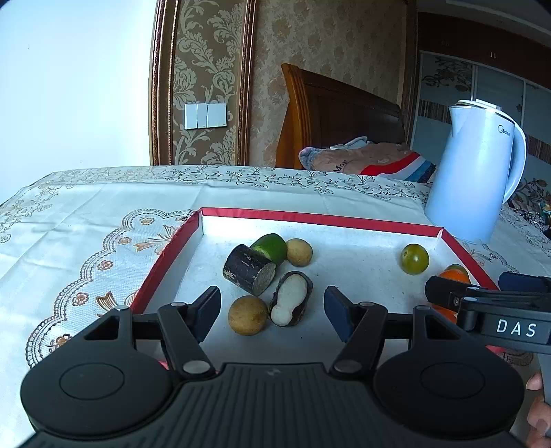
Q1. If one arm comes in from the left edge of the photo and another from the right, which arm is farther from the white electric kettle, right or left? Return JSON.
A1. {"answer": "left"}

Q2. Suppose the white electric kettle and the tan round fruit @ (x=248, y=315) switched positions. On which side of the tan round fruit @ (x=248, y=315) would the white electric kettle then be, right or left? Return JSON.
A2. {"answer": "left"}

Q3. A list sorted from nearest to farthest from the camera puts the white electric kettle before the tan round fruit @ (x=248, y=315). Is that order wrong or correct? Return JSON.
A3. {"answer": "wrong"}

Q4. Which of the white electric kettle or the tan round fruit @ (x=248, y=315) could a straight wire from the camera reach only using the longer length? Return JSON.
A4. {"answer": "the white electric kettle"}

